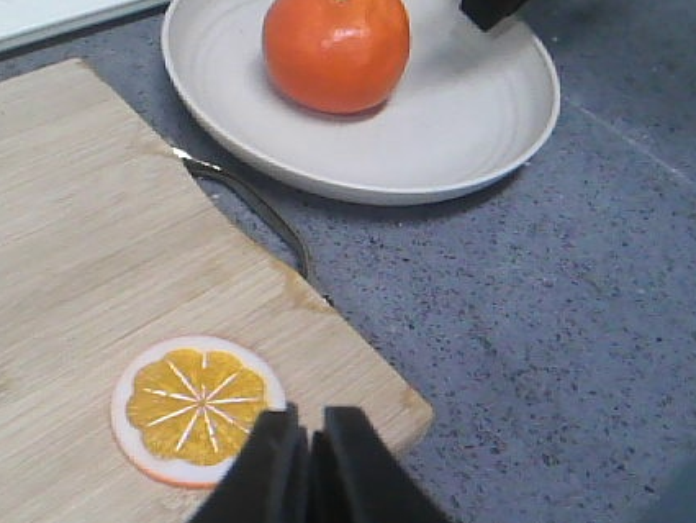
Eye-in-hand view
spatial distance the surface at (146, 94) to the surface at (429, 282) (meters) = 0.172
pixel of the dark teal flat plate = Can't see any dark teal flat plate.
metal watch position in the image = Not visible.
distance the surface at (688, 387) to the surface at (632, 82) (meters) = 0.210
